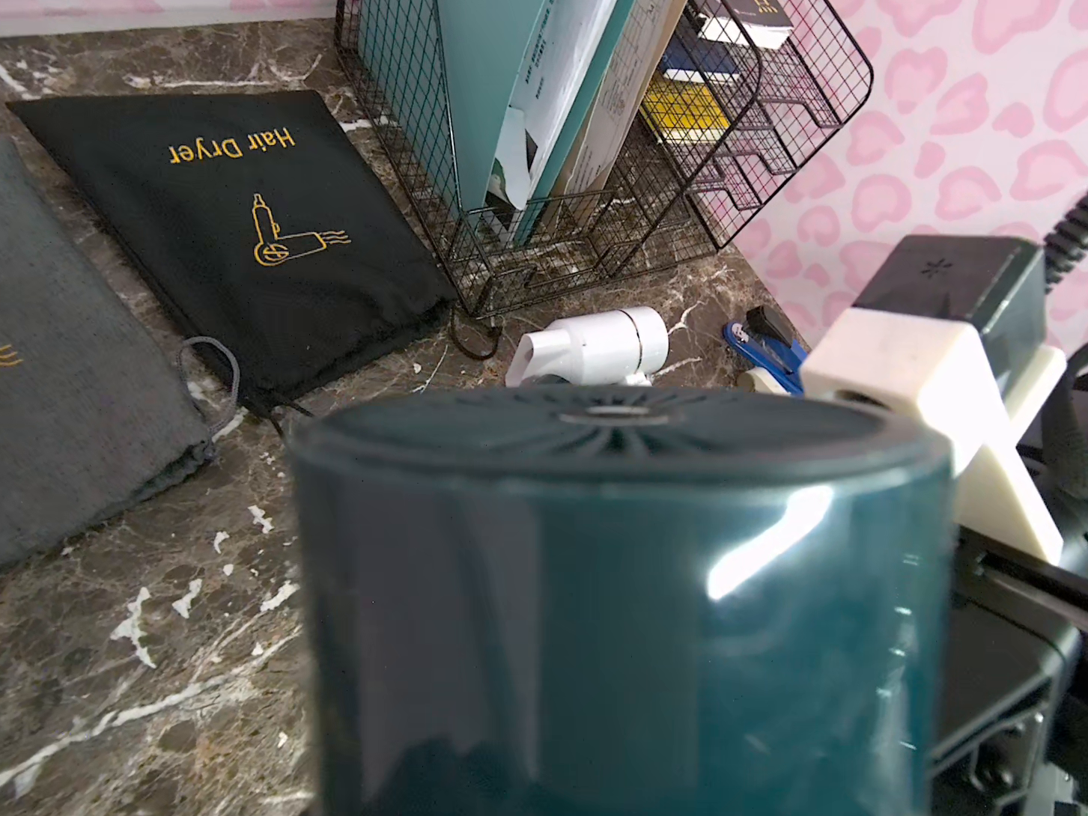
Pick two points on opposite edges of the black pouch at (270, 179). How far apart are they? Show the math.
Real size ≈ 20.3 cm
Edge pixels: (143, 276), (339, 127)
Size in the image = √((339 − 143)² + (276 − 127)²) = 246 px
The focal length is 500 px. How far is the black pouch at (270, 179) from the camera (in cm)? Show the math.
Distance from the camera = focal length × real size / size in the image = 500 × 20.3 / 246 = 41.3 cm
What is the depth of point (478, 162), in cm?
40.4
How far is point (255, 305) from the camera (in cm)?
37.7
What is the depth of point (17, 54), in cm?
36.4
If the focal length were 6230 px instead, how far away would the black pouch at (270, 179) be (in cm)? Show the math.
Distance from the camera = focal length × real size / size in the image = 6230 × 20.3 / 246 = 514.1 cm
